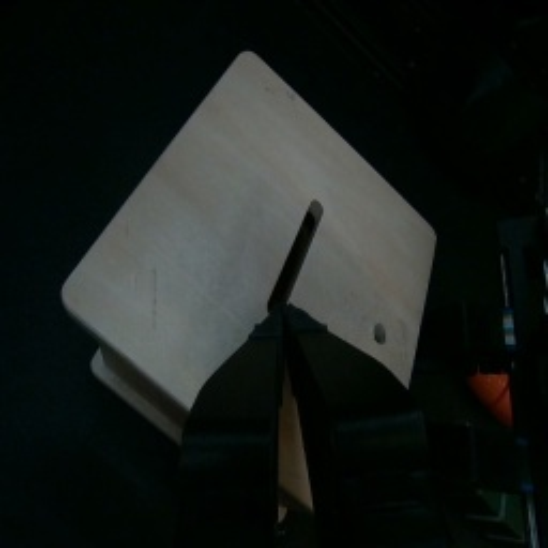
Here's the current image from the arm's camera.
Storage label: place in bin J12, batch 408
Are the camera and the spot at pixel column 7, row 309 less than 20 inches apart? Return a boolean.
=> true
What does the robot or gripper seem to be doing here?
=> It seems to be reaching for or handling a slotted wooden piece.
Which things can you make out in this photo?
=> A slotted wooden piece, black gripper jaws, a small orange object
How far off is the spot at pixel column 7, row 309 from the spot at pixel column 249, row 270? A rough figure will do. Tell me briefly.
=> Approximately 6 inches.
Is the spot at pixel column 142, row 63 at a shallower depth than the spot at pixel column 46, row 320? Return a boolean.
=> false
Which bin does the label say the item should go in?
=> Bin J12
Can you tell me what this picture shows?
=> A dim close-up shows black gripper jaws over a pale, wooden-looking board with a long slot and a small round hole, with an orange object off to the right.
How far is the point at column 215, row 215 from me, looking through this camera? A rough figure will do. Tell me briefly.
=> Somewhere near 6 inches.
